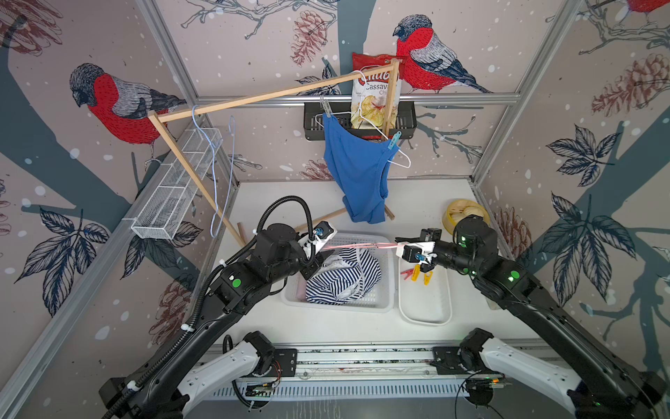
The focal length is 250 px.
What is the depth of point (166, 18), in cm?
75.9
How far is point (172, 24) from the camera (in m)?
0.775
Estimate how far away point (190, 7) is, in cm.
73.9
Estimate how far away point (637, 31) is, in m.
0.583
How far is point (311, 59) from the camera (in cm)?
87.5
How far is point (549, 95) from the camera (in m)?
0.834
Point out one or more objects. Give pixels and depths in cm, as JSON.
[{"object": "grey clothespin", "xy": [328, 111], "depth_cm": 81.7}, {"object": "teal clothespin", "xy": [394, 139], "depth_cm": 70.8}, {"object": "red clothespin", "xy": [408, 273], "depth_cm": 91.8}, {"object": "white wire hanger", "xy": [316, 115], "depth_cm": 87.8}, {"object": "cassava chips bag", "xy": [370, 96], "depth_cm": 87.1}]
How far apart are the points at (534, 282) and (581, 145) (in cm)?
51.5
